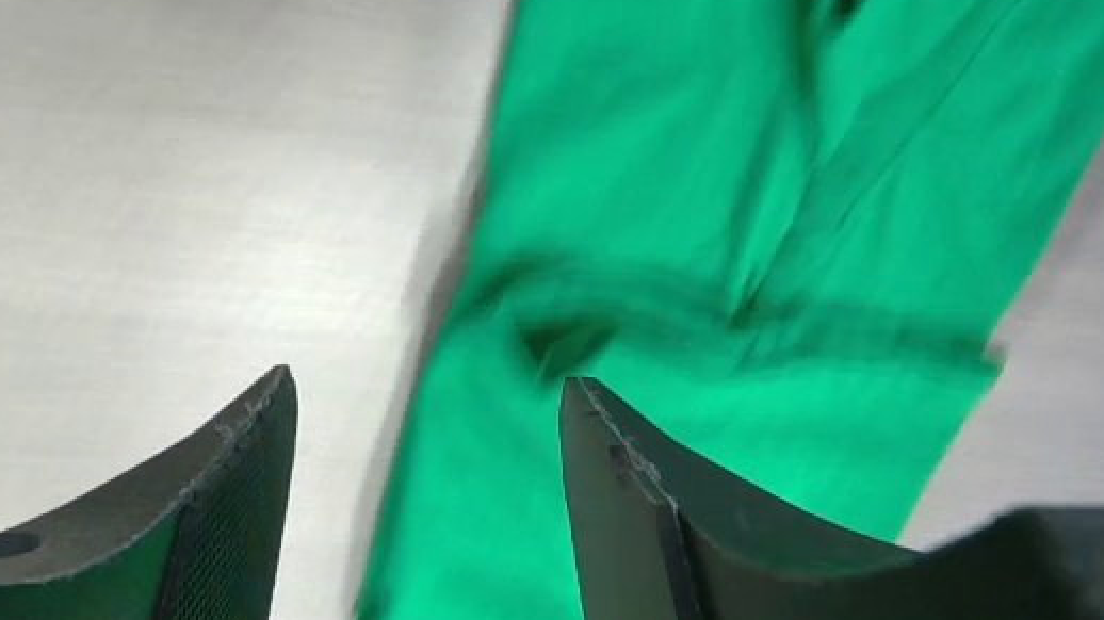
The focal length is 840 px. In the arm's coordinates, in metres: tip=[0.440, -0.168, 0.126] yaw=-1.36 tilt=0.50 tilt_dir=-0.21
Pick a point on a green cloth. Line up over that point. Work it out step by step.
Green cloth: pixel (819, 67)
Where the gripper would land: (357, 190)
Error right in the image ≈ 0.143 m
Error up in the image ≈ 0.033 m
Image right, in the arm's axes = (cos(yaw), sin(yaw)) = (cos(-1.36), sin(-1.36)) = (0.209, -0.978)
Image up, in the arm's axes = (-sin(yaw), cos(yaw)) = (0.978, 0.209)
Move = error right · image right + error up · image up = 0.143 · (0.209, -0.978) + 0.033 · (0.978, 0.209) = (0.062, -0.133) m
Goal = tip + move = (0.440, -0.168) + (0.062, -0.133) = (0.502, -0.301) m
Length of the move = √(0.062² + (-0.133)²) = 0.147 m
Lined up already (within 0.02 m)? 0.147 ≥ 0.02, so no
